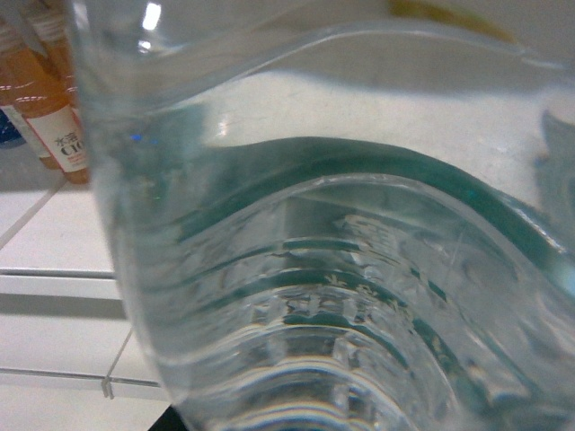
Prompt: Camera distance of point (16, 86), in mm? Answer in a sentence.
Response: Along the camera's viewing axis, point (16, 86) is 410 millimeters out.

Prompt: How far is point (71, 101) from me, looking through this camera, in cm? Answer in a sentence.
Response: The range from the camera to point (71, 101) is 42.9 centimeters.

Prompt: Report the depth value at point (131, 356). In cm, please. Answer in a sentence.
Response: The camera is separated from point (131, 356) by 60.8 centimeters.

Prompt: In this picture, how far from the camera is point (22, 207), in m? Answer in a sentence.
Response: Measured from the camera, point (22, 207) is 0.463 meters away.

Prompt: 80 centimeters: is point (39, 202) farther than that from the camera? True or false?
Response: false

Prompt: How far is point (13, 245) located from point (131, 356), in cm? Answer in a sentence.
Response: The straight-line distance between point (13, 245) and point (131, 356) is 28.3 centimeters.

